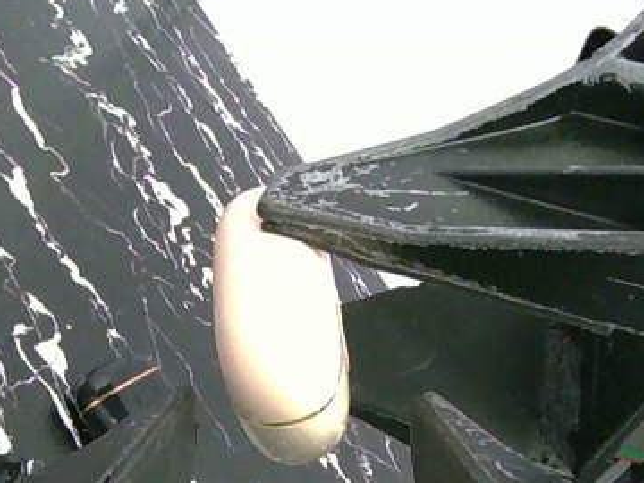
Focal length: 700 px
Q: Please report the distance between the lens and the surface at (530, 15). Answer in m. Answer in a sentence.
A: The camera's distance to the surface at (530, 15) comes out to 0.704m.
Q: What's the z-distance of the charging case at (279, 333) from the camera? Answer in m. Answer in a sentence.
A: Seen from the camera, the charging case at (279, 333) lies at a depth of 0.121m.
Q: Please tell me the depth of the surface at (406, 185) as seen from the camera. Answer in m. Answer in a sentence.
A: The photo places the surface at (406, 185) at a depth of 0.136m.
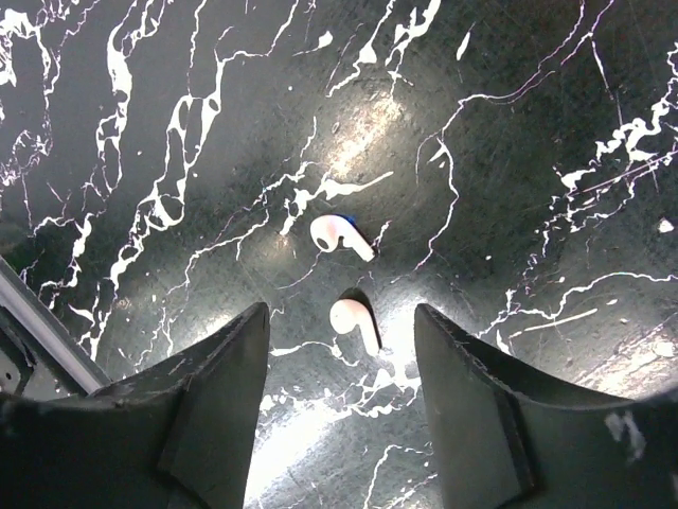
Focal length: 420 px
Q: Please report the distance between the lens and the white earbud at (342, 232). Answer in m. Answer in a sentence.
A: The camera's distance to the white earbud at (342, 232) comes out to 0.193m.
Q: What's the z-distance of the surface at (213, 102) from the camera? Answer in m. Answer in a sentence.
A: Seen from the camera, the surface at (213, 102) lies at a depth of 0.207m.
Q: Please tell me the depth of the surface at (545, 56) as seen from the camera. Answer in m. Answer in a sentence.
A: The photo places the surface at (545, 56) at a depth of 0.153m.
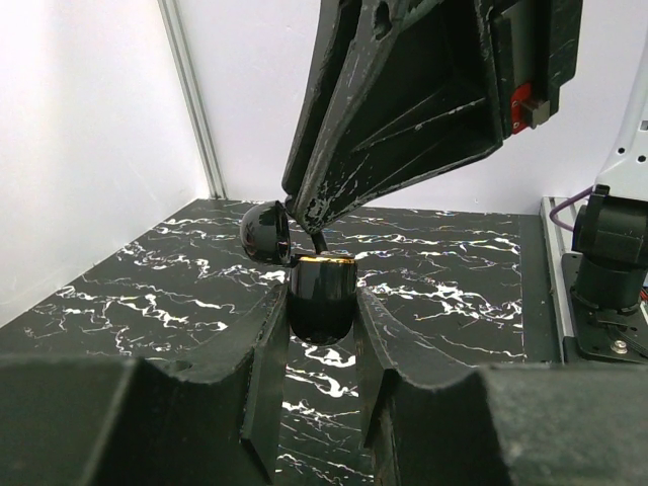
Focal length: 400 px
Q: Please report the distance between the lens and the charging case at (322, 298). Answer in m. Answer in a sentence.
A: The camera's distance to the charging case at (322, 298) comes out to 0.122m.
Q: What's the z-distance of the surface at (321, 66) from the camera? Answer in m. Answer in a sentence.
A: Seen from the camera, the surface at (321, 66) lies at a depth of 0.137m.
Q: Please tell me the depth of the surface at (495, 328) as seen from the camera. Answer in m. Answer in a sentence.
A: The photo places the surface at (495, 328) at a depth of 0.459m.
